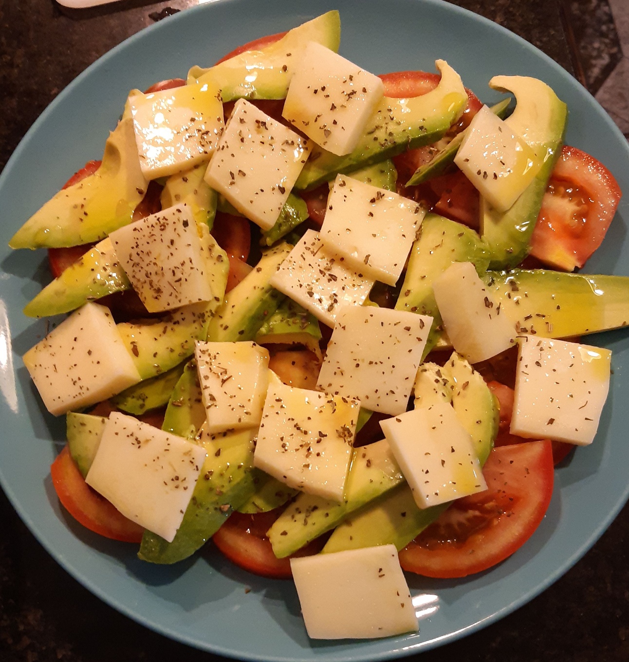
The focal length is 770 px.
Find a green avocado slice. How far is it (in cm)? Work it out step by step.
Position in the image: (547, 145)
Edge pixels: (506, 268), (540, 81)
Apparent size = √((540 - 506)² + (268 - 81)²) = 190 px
Real size ≈ 7.4 cm
Depth = focal length × real size / apparent size = 770 × 7.4 / 190 = 30.0 cm
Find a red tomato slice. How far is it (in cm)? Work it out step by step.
Position in the image: (488, 516)
Edge pixels: (423, 575), (551, 457)
Apparent size = √((551 - 423)² + (575 - 457)²) = 174 px
Real size ≈ 6.6 cm
Depth = focal length × real size / apparent size = 770 × 6.6 / 174 = 29.2 cm
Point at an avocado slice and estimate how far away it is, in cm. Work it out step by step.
Position in the image: (400, 502)
Edge pixels: (356, 547), (481, 378)
Apparent size = √((481 - 356)² + (547 - 378)²) = 210 px
Real size ≈ 7.8 cm
Depth = focal length × real size / apparent size = 770 × 7.8 / 210 = 28.6 cm
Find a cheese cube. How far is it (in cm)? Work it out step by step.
Position in the image: (257, 163)
Edge pixels: (251, 104), (262, 228)
Apparent size = √((262 - 251)² + (228 - 104)²) = 124 px
Real size ≈ 4.7 cm
Depth = focal length × real size / apparent size = 770 × 4.7 / 124 = 29.2 cm
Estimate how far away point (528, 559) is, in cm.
29.9
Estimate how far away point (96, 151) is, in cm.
32.9
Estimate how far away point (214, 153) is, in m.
0.292
